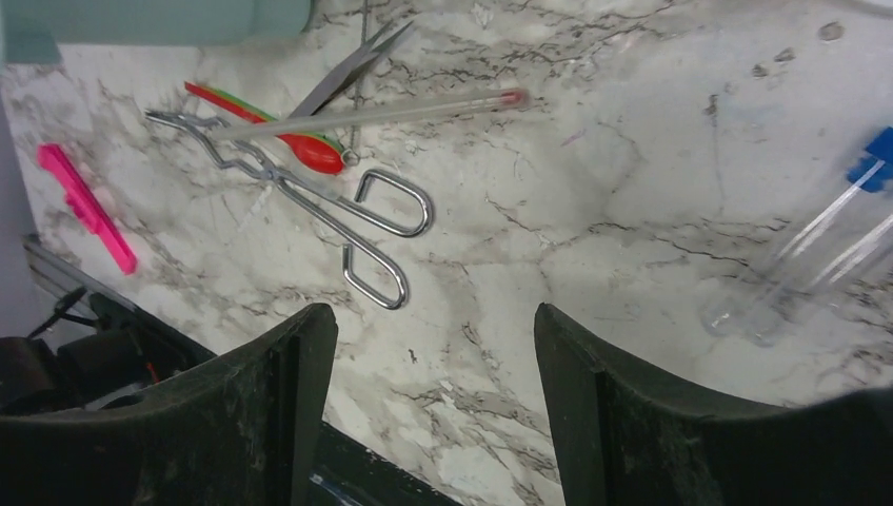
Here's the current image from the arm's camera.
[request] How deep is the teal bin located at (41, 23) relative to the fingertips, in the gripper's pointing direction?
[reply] 6.2 cm
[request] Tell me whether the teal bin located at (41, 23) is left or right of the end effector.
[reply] Left
